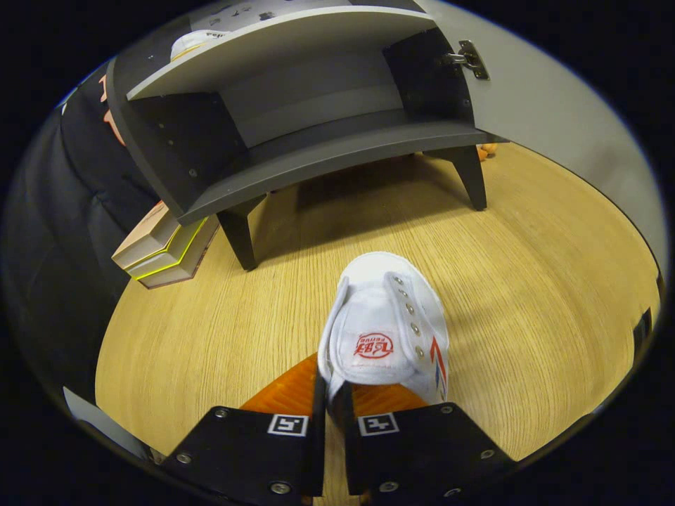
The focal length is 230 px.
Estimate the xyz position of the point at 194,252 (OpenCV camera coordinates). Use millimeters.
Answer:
(-242, -3, 338)

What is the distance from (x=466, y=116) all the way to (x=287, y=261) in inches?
12.28

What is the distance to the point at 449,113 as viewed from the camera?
228 mm

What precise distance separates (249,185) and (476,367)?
25.4 centimetres

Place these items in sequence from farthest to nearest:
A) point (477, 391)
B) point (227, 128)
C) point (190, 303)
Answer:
point (227, 128) → point (190, 303) → point (477, 391)

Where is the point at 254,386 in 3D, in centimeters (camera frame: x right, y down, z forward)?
(-7.1, 13.2, 15.7)

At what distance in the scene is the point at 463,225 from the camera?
0.24m

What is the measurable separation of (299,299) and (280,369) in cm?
8.5

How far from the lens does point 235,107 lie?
323mm

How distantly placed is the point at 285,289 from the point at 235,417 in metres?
0.19

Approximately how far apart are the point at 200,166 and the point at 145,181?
2.006 feet

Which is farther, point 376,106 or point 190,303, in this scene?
point 376,106

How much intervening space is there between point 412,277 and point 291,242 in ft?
0.64

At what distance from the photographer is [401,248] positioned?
24.0cm

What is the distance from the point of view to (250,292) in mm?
258

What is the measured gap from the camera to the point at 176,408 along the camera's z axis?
0.466 feet

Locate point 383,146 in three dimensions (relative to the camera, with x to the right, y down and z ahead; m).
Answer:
(0.041, -0.108, 0.180)

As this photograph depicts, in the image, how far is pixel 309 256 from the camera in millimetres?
277

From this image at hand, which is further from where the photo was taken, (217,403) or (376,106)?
(376,106)

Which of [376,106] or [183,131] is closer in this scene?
[183,131]

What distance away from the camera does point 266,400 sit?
0.08 m

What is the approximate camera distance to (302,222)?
0.35 metres

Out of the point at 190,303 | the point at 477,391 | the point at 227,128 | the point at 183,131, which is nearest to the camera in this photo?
the point at 477,391
